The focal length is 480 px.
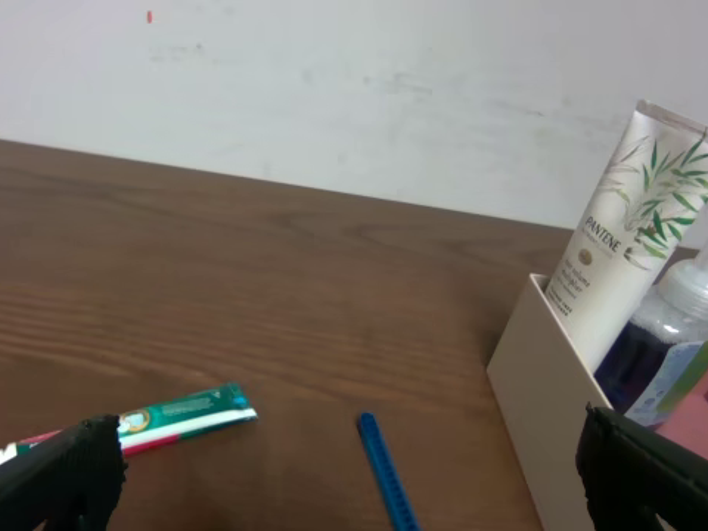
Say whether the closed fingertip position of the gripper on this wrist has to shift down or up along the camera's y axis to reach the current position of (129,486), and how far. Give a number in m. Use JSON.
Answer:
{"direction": "down", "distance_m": 0.080}

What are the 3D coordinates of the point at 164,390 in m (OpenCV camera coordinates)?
(-0.120, 0.079, 0.299)

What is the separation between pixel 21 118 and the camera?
548 mm

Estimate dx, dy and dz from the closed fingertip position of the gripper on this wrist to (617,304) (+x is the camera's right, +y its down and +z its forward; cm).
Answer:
(15.0, -1.2, 17.3)

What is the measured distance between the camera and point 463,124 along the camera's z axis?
57.2 cm

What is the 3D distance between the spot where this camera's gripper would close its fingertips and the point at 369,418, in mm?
220

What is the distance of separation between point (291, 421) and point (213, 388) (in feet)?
0.173

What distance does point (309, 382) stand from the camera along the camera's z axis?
0.329 m

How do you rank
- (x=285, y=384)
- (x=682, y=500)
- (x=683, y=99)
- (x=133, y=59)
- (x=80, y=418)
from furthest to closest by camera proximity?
(x=683, y=99), (x=133, y=59), (x=285, y=384), (x=80, y=418), (x=682, y=500)

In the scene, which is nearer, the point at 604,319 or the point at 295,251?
the point at 604,319

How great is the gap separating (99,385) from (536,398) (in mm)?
269

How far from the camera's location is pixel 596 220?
0.276 meters

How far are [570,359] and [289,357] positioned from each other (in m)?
0.185

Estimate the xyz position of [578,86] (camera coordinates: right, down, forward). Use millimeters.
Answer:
(257, -205, 552)

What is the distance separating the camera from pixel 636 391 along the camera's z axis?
0.303 meters

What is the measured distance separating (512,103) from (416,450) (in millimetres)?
427

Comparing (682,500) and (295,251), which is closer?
(682,500)

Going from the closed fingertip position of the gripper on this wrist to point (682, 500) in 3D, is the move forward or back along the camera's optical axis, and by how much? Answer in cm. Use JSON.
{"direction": "back", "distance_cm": 3.0}

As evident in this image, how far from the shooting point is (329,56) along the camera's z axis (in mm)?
525

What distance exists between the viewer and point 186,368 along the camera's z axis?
1.042ft

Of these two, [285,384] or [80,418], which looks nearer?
[80,418]

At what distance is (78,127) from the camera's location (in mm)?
556

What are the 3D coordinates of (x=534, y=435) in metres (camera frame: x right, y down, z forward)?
(0.108, 0.102, 0.288)

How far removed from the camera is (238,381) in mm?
318

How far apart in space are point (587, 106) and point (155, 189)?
19.92 inches

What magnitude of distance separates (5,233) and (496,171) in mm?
529

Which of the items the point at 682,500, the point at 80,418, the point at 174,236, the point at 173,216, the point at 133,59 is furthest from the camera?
the point at 133,59
